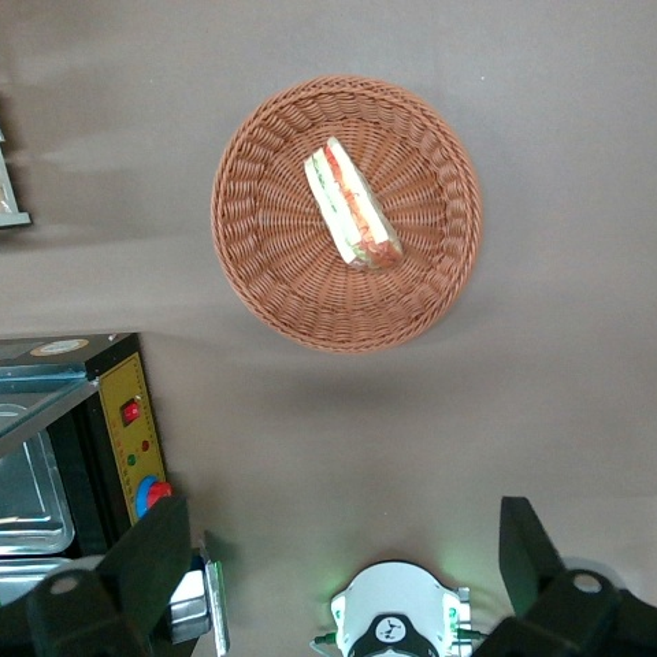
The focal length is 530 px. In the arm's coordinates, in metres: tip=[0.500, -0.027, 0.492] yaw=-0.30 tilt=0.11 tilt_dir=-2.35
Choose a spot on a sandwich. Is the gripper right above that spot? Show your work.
Sandwich: at (353, 205)
Going straight down, the gripper lands at: (396, 272)
Gap right in the picture ≈ -0.039 m
Gap up in the picture ≈ 0.079 m
Picture right, in the arm's axes = (cos(yaw), sin(yaw)) = (cos(-0.30), sin(-0.30)) = (0.955, -0.296)
Picture up, in the arm's axes = (-sin(yaw), cos(yaw)) = (0.296, 0.955)
Move = gap right × picture right + gap up × picture up = -0.039 × (0.955, -0.296) + 0.079 × (0.296, 0.955) = (-0.014, 0.087) m
New position = tip + move = (0.500, -0.027) + (-0.014, 0.087) = (0.486, 0.060) m
Distance to move = √((-0.014)² + 0.087²) = 0.088 m
Lined up (within 0.02 m)? 0.088 ≥ 0.02, so no
